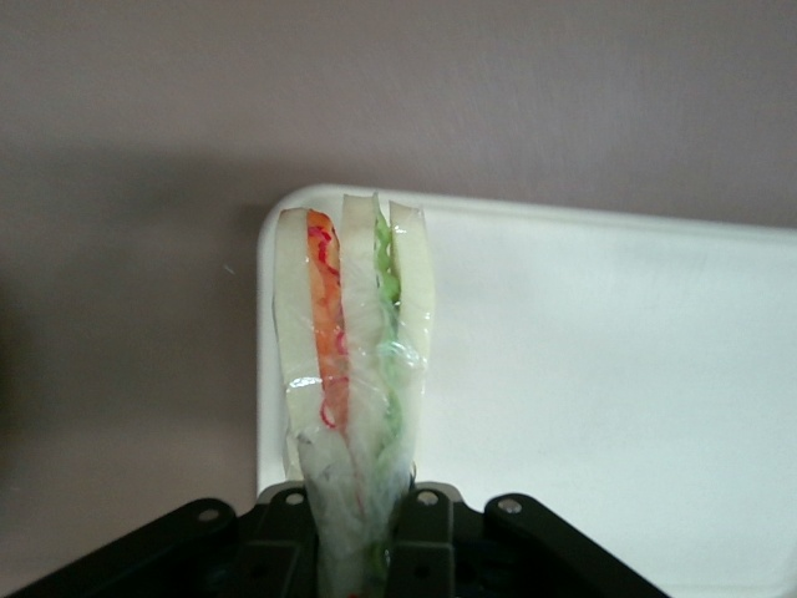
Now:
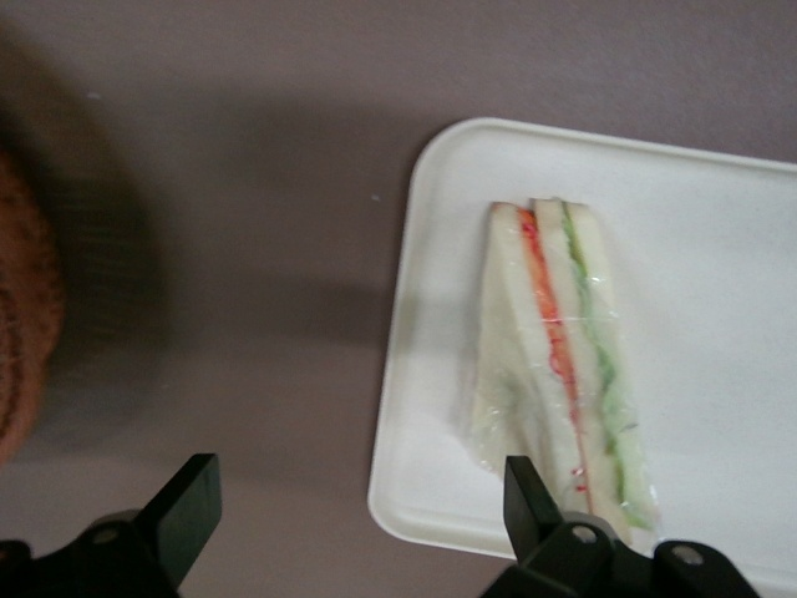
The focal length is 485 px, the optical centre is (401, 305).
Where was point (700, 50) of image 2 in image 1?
[513, 119]
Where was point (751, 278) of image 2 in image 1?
[592, 313]
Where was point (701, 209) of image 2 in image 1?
[539, 256]
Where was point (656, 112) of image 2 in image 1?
[485, 173]
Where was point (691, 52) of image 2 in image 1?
[506, 121]
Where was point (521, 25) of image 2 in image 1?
[351, 101]
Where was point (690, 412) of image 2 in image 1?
[563, 443]
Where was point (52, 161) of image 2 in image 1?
out of view
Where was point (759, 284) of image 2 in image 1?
[600, 318]
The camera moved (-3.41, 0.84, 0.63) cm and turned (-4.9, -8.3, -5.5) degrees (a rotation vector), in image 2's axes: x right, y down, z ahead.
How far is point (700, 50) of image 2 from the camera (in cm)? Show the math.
Same point in image 1: (513, 119)
Lens distortion: small
With the camera's turn undone = (513, 119) rotated by (4.9, 8.3, 5.5) degrees = (617, 75)
Parallax in x = 617 − 700 = -83 px
Pixels from centre = 617 − 401 = 216 px
Depth = (focal length × move right − pixels from centre × move ahead) ÷ parallax = (485 × (-3.41) − 216 × 0.63) ÷ (-83) = (-1653.85 − 136.08) ÷ (-83) = -1789.93 ÷ (-83) = 21.6 cm
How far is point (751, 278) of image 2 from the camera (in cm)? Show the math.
Same point in image 1: (592, 313)
Lens distortion: small
With the camera's turn undone = (592, 313) rotated by (4.9, 8.3, 5.5) degrees = (679, 294)
Parallax in x = 679 − 751 = -72 px
Pixels from centre = 679 − 401 = 278 px
Depth = (focal length × move right − pixels from centre × move ahead) ÷ parallax = (485 × (-3.41) − 278 × 0.63) ÷ (-72) = (-1653.85 − 175.14) ÷ (-72) = -1828.99 ÷ (-72) = 25.4 cm
